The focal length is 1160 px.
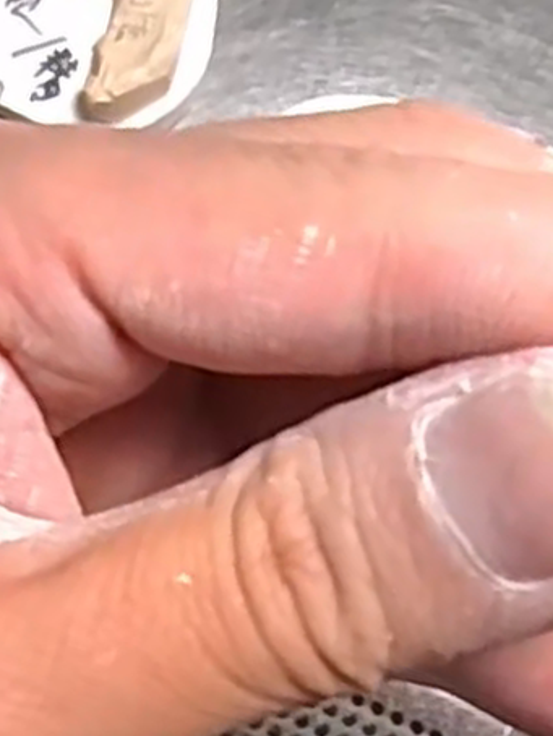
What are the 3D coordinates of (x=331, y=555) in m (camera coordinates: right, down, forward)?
(0.004, 0.014, 0.088)

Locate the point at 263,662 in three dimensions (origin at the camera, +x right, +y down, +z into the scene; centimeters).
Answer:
(-0.1, 2.2, 8.8)

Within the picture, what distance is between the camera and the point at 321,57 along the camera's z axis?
221 mm

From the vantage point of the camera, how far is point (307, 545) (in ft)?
0.289

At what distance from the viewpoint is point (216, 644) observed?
0.087 meters

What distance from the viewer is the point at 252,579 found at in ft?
0.287

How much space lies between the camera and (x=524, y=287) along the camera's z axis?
0.082 metres

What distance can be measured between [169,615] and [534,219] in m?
0.039

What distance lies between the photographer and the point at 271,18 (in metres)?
0.221

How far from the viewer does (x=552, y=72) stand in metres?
0.226

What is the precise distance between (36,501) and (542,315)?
44mm

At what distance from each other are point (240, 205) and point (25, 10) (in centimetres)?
13.9

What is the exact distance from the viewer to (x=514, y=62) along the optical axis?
0.226 metres

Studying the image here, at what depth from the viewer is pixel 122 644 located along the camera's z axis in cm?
8.5

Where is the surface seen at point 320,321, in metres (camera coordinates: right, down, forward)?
(0.003, -0.003, 0.086)
